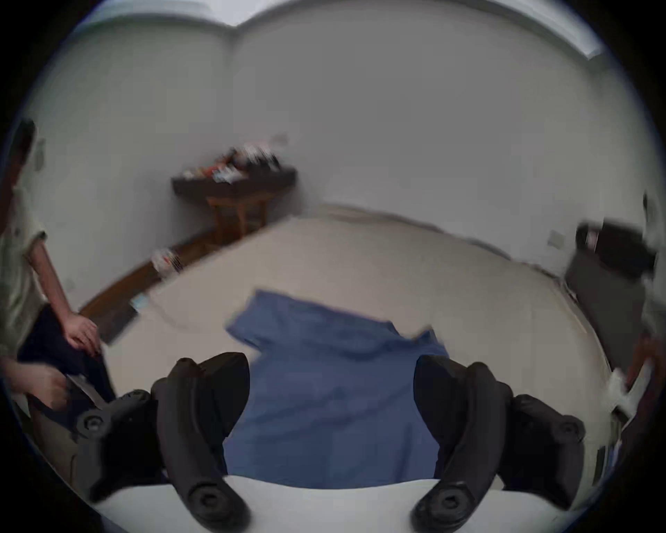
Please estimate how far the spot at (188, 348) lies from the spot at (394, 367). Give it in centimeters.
My estimate is 45.7 cm.
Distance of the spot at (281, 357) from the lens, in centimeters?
The depth is 37.1 cm.
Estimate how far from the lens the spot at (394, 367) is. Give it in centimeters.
Maybe 37.5 cm.
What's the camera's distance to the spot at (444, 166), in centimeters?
It's roughly 97.4 cm from the lens.
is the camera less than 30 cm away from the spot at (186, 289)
Nope.
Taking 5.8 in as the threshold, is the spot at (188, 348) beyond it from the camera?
Yep.
